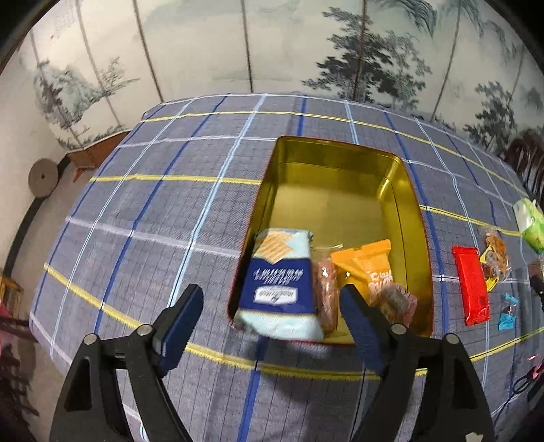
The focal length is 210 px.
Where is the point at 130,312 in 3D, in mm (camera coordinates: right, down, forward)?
(-161, 94, 188)

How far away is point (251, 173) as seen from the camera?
291 millimetres

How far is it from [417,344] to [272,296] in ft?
0.332

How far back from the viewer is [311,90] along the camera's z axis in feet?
2.638

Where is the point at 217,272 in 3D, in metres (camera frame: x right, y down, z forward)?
(-0.057, 0.044, 0.213)

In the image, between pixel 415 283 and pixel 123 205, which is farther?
pixel 123 205

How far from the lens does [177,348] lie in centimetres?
7.3

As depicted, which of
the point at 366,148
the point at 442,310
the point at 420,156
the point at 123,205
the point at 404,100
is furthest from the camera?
the point at 404,100

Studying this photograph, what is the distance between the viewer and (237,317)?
12.9 centimetres

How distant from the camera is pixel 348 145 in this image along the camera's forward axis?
0.246m

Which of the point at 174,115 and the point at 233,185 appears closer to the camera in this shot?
the point at 233,185

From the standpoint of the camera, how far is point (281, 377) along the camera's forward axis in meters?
0.156

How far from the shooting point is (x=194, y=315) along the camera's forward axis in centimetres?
9.6

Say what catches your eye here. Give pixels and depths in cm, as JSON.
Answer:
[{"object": "gold tin", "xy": [413, 218], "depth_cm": 19.7}]

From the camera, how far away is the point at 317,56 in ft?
2.111

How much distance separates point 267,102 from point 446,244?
0.456m

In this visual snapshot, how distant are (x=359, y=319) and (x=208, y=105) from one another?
21.21 inches

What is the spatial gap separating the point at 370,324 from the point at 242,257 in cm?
11.5
